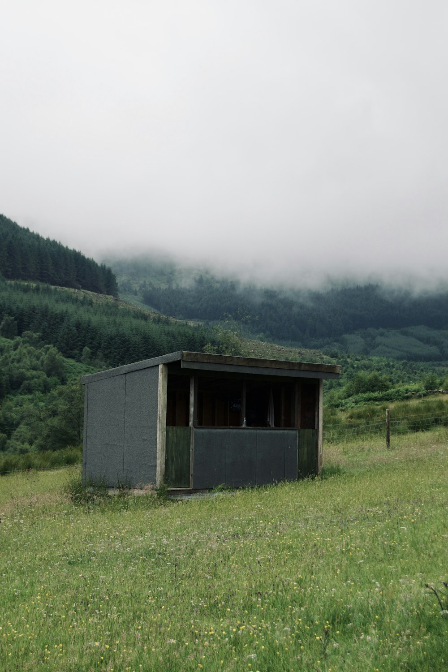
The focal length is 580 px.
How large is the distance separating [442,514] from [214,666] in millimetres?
5807

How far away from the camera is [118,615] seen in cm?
644

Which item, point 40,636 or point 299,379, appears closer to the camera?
point 40,636

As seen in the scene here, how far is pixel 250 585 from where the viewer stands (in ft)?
23.2

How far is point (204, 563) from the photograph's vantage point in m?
8.24

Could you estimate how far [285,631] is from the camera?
18.4ft

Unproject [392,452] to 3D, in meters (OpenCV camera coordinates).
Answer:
(7.08, 4.89, 24.42)

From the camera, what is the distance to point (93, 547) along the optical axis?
9.88 metres

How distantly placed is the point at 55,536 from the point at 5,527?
237 cm

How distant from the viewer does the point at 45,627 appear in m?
6.14

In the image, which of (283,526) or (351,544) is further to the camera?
(283,526)

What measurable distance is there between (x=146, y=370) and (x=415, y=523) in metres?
10.5

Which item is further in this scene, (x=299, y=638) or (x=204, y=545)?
(x=204, y=545)

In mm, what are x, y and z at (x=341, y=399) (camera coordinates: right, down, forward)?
(11292, 6153, 55938)

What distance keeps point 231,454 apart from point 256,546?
919cm

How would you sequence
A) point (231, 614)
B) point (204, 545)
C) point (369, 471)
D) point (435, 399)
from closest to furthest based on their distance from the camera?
point (231, 614) → point (204, 545) → point (369, 471) → point (435, 399)

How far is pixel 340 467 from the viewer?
20906 mm

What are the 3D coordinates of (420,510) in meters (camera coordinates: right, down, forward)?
(3.44, 3.04, 10.14)

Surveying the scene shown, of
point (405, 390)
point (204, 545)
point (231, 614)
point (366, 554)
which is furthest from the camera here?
point (405, 390)

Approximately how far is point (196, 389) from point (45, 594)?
10.7 meters

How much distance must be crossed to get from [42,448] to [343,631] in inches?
2385

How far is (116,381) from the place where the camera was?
19.7 meters

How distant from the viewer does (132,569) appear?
8.26m
